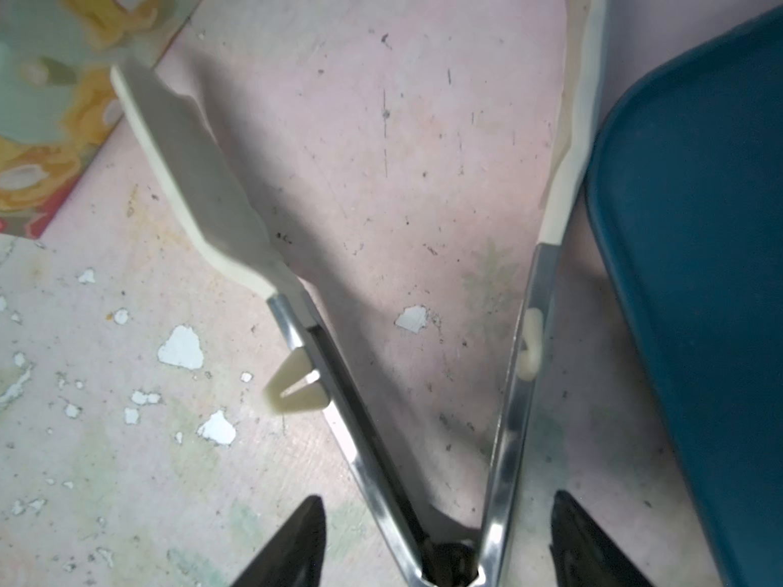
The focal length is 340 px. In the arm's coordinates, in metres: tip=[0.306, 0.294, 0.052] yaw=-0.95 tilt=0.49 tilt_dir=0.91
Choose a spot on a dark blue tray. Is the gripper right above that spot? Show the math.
Dark blue tray: at (752, 262)
Going straight down, the gripper lands at: (443, 457)
Offset right in the picture ≈ 0.103 m
Offset up in the picture ≈ 0.067 m
Picture right, in the arm's axes = (cos(yaw), sin(yaw)) = (cos(-0.95), sin(-0.95)) = (0.582, -0.813)
Picture up, in the arm's axes = (-sin(yaw), cos(yaw)) = (0.813, 0.582)
Move = offset right × picture right + offset up × picture up = 0.103 × (0.582, -0.813) + 0.067 × (0.813, 0.582) = (0.114, -0.045) m
Goal = tip + move = (0.306, 0.294) + (0.114, -0.045) = (0.420, 0.249) m
Length of the move = √(0.114² + (-0.045)²) = 0.123 m
Lined up (within 0.02 m)? 0.123 ≥ 0.02, so no
